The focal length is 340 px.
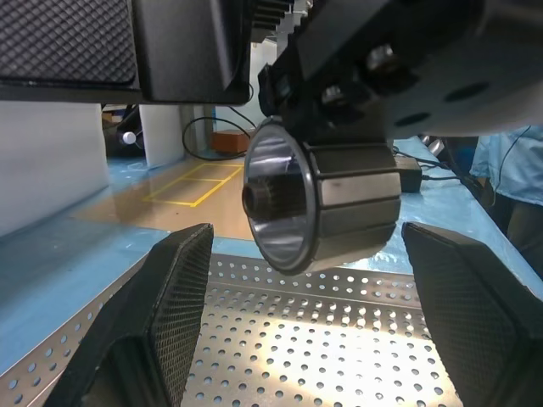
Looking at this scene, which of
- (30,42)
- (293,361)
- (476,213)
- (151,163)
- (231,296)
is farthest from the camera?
(151,163)

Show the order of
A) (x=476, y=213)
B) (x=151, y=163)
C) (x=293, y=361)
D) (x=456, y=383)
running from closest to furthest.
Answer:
1. (x=456, y=383)
2. (x=293, y=361)
3. (x=476, y=213)
4. (x=151, y=163)

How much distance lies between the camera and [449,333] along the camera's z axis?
0.253 ft

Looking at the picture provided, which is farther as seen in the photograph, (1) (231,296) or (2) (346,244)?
(1) (231,296)

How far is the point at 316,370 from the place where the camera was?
0.878 ft

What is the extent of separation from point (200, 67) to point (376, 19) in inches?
1.57

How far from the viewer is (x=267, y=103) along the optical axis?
0.072 metres

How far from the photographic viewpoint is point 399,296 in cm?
32.7

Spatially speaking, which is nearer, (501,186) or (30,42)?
(30,42)

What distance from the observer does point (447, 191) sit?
65.0 cm

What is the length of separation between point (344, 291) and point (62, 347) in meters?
0.260

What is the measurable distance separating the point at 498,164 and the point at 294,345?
1.232 m

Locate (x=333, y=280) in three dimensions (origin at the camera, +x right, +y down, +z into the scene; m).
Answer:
(0.065, 0.075, 0.346)

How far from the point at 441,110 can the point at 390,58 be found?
0.017m

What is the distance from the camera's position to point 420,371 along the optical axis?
0.262m

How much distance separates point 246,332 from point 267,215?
23.3 cm

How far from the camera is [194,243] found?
8.7 centimetres

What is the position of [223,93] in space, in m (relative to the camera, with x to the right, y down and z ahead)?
(-0.011, -0.026, 0.074)

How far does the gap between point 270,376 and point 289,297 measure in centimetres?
9.8

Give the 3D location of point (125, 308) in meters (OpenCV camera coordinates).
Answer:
(-0.028, 0.019, 0.063)

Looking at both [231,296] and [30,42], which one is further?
[231,296]

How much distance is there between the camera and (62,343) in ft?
0.905

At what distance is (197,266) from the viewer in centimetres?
8.9
